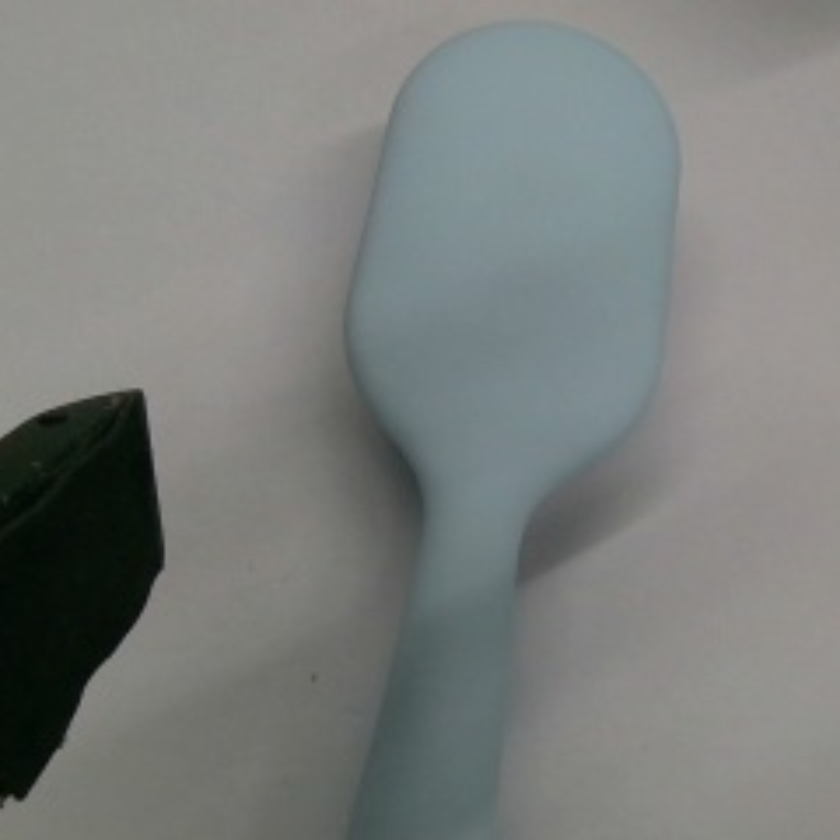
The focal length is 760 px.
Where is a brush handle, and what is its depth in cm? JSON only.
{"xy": [425, 796], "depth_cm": 13.7}
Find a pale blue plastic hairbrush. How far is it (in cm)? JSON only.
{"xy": [512, 257], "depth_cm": 16.5}
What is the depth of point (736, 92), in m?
0.246
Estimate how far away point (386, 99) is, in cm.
23.0
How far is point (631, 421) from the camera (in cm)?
16.4
